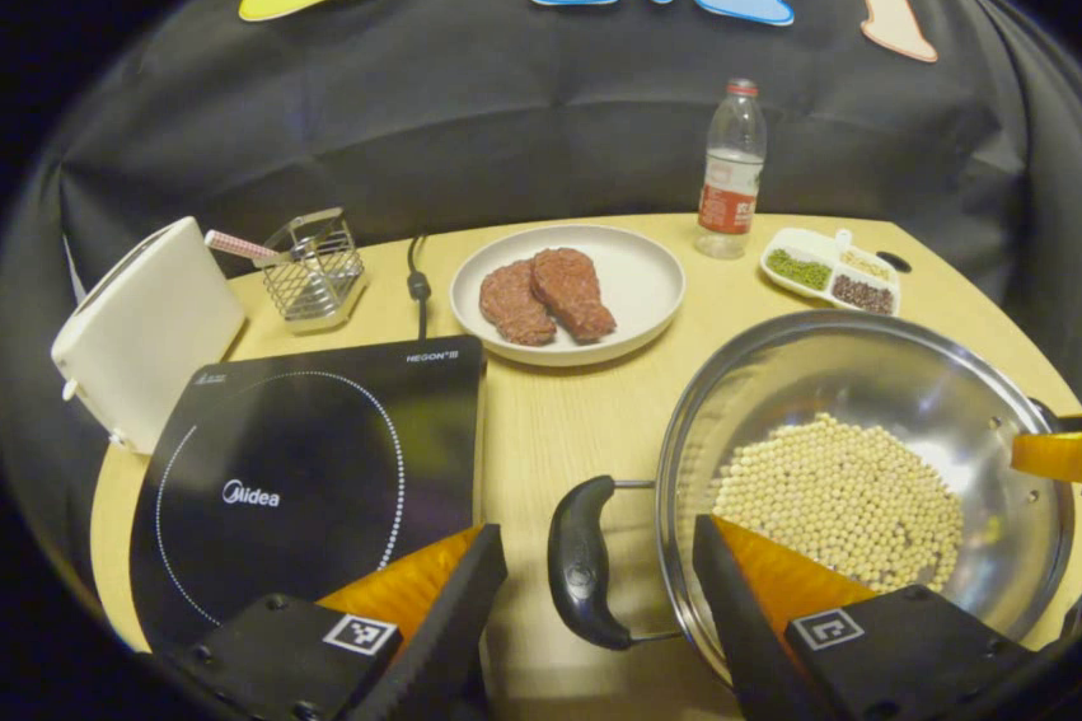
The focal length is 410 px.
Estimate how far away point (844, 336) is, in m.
0.226
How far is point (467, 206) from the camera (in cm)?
48.8
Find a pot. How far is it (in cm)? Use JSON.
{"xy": [863, 368], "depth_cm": 23.3}
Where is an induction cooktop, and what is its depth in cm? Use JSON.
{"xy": [310, 478], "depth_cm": 18.0}
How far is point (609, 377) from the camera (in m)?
0.311
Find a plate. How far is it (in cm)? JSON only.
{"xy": [637, 266], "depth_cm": 41.6}
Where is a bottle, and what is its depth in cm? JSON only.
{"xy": [734, 160], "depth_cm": 35.0}
